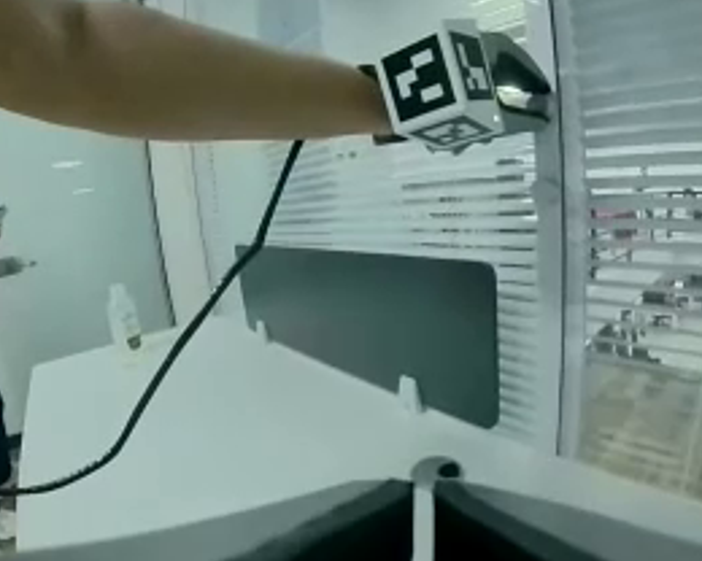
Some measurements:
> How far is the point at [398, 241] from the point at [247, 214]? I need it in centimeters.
About 55.8 centimeters apart.
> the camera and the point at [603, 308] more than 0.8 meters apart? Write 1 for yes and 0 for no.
0
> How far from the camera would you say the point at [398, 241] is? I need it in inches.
Maybe 24.5 inches.
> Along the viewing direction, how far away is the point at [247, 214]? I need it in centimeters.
Estimated at 104.9 centimeters.
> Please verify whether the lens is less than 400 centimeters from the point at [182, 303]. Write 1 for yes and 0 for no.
1
